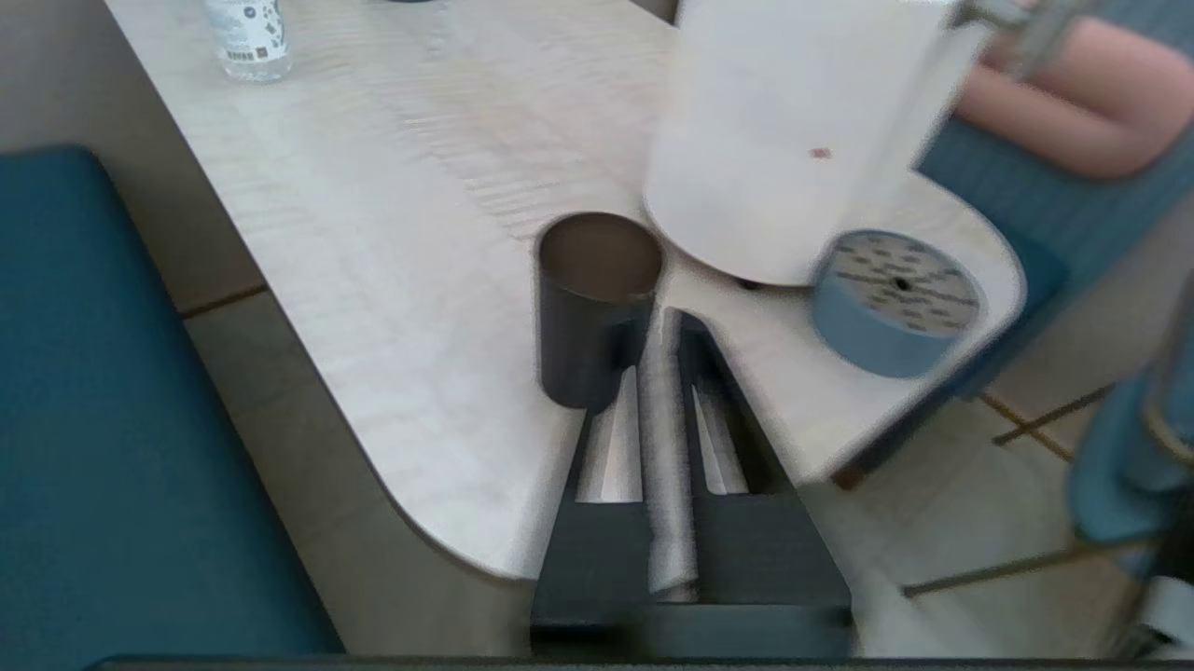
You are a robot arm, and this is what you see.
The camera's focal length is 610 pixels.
Tell me how long the dark tapered cup is, end to end.
My estimate is 0.128 metres.
How wide is the dark tapered cup where the fingers would close on it?
roughly 0.068 metres
Which is closer to the camera if you compare the dark tapered cup and the round perforated drip tray?
The dark tapered cup is the nearer one.
How far should the jaws open to grab the round perforated drip tray?
My estimate is 0.112 metres.
